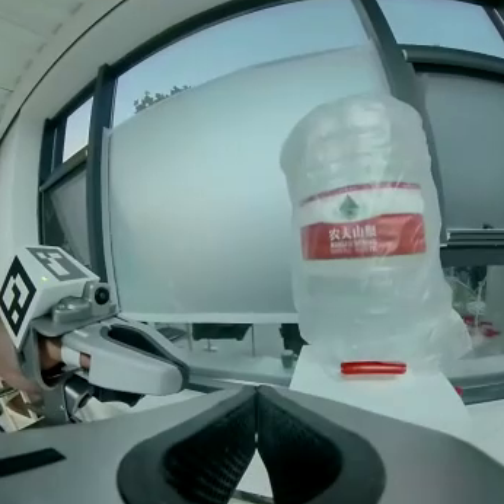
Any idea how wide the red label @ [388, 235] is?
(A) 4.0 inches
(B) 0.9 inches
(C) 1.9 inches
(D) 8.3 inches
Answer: C
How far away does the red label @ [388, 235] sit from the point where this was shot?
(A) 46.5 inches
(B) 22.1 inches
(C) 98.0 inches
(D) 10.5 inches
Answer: D
